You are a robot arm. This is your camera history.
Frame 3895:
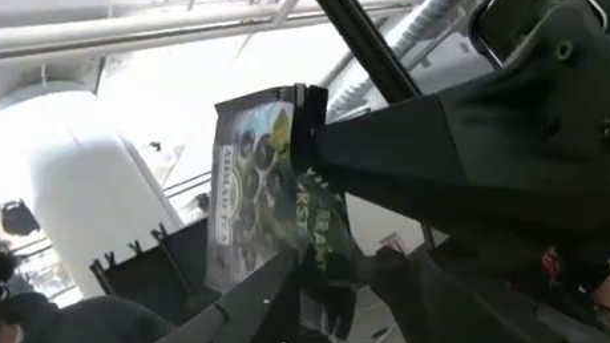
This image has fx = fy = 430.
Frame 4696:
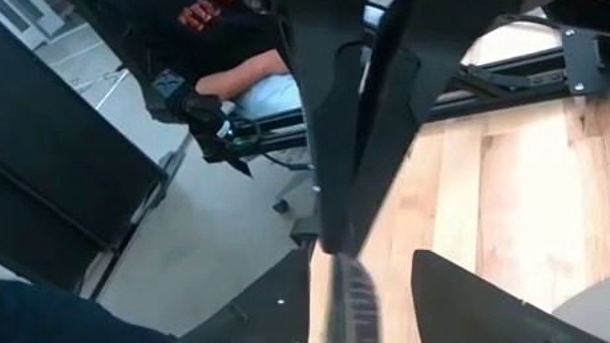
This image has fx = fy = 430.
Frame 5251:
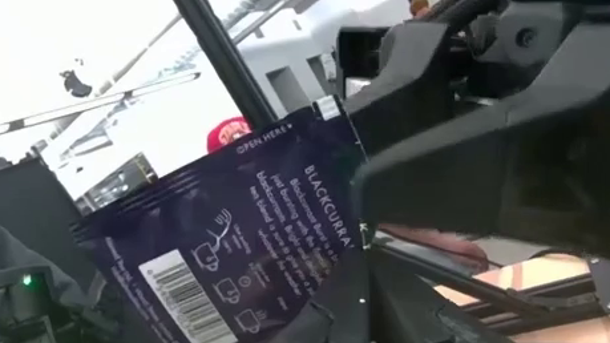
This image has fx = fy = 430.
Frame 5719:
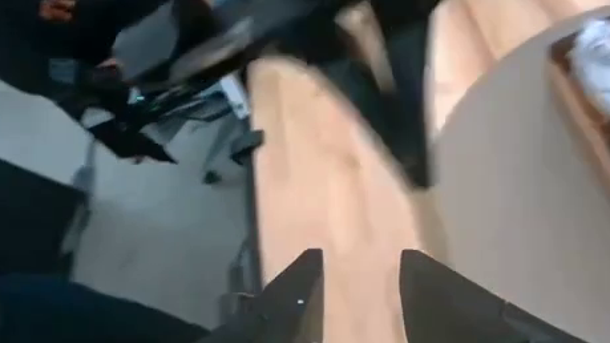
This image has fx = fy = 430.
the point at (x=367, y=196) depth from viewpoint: 0.5 m
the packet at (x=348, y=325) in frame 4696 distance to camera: 0.1 m
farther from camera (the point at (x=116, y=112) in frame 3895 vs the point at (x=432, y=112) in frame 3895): The point at (x=116, y=112) in frame 3895
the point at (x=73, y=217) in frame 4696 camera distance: 2.2 m
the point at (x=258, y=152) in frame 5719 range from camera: 0.6 m
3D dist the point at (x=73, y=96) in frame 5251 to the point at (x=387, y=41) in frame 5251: 4.7 m
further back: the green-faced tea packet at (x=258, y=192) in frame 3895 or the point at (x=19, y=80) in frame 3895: The point at (x=19, y=80) in frame 3895
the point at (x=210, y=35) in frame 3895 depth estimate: 3.1 m
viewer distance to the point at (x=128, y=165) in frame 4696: 2.4 m
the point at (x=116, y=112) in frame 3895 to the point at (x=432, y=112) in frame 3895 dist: 3.8 m
